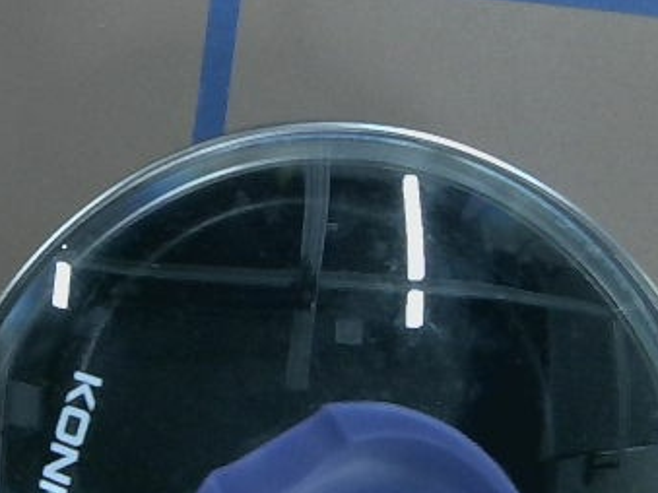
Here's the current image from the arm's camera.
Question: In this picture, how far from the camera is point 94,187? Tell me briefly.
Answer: Point 94,187 lies at roughly 28.6cm from the camera.

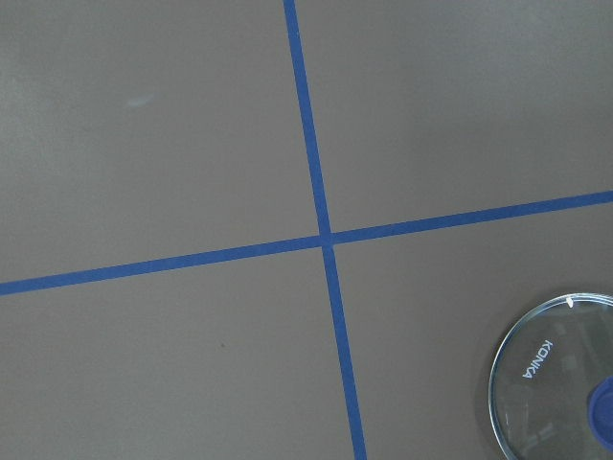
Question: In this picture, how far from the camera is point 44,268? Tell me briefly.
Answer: Point 44,268 lies at roughly 37.5cm from the camera.

